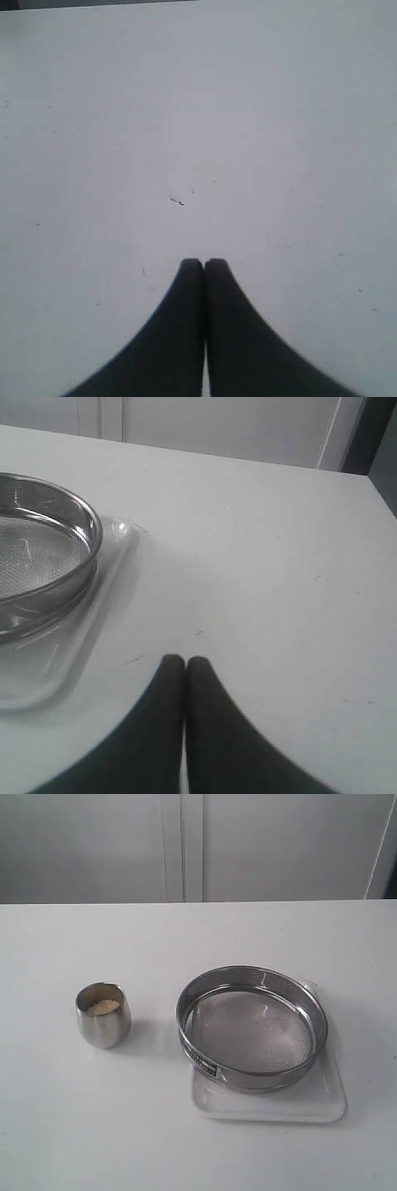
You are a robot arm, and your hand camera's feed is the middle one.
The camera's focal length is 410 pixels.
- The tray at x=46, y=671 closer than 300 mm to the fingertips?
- yes
